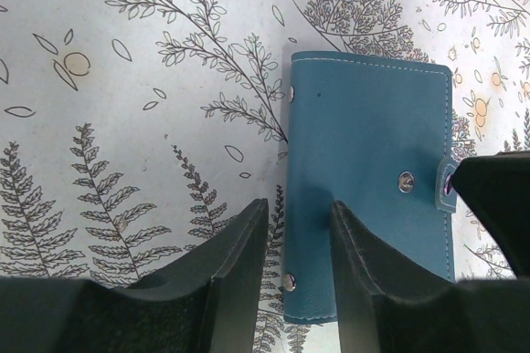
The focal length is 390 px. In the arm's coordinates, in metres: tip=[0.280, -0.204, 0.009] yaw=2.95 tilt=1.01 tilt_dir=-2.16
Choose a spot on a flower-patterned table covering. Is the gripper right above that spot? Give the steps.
Flower-patterned table covering: at (107, 45)
Where the gripper would land: (298, 208)
Error right in the picture ≈ -0.066 m
Error up in the picture ≈ 0.055 m
Picture right, in the arm's axes = (cos(yaw), sin(yaw)) = (cos(2.95), sin(2.95)) = (-0.982, 0.190)
Picture up, in the arm's axes = (-sin(yaw), cos(yaw)) = (-0.190, -0.982)
Move = error right × picture right + error up × picture up = -0.066 × (-0.982, 0.190) + 0.055 × (-0.190, -0.982) = (0.054, -0.067) m
New position = tip + move = (0.280, -0.204) + (0.054, -0.067) = (0.334, -0.271) m
Length of the move = √(0.054² + (-0.067)²) = 0.086 m
Lined up (within 0.02 m)? 0.086 ≥ 0.02, so no
